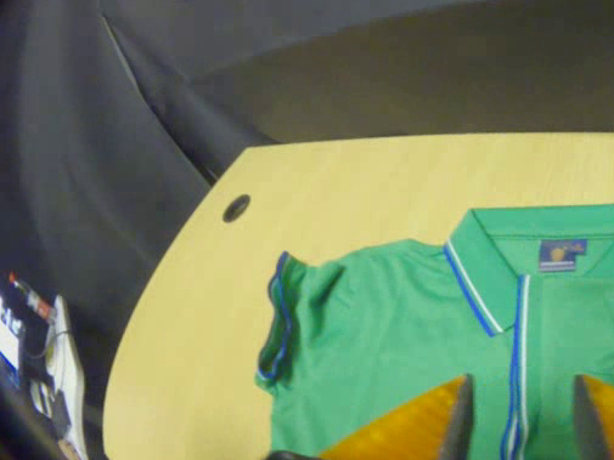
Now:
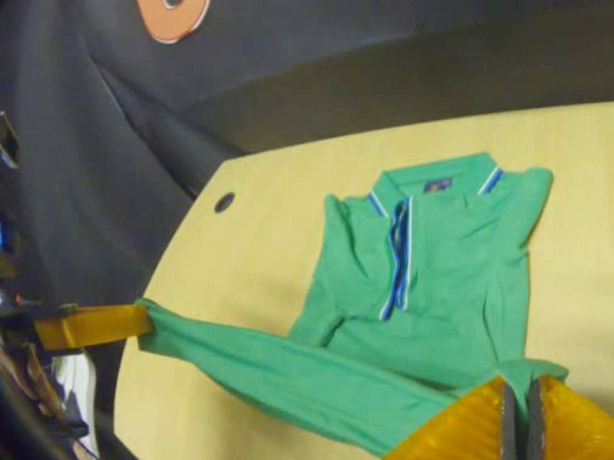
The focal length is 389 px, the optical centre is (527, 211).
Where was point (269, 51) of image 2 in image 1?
[306, 4]
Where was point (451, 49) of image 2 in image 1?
[612, 24]
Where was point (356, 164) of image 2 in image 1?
[423, 184]
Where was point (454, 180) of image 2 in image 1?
[590, 245]
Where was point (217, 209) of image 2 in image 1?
[226, 217]
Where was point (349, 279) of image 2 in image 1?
hidden
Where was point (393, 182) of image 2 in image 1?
[485, 231]
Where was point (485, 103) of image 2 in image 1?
out of view
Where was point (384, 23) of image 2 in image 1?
out of view
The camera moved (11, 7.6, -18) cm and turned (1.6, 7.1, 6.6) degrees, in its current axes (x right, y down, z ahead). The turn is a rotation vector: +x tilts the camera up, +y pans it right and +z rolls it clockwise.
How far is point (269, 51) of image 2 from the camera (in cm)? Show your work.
Match in image 1: (306, 4)
Lens distortion: too large to triangulate
Depth by eye ≈ 44.6 cm
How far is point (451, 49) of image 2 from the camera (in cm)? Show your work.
Match in image 1: (612, 24)
Lens distortion: too large to triangulate
Depth by eye ≈ 44.9 cm
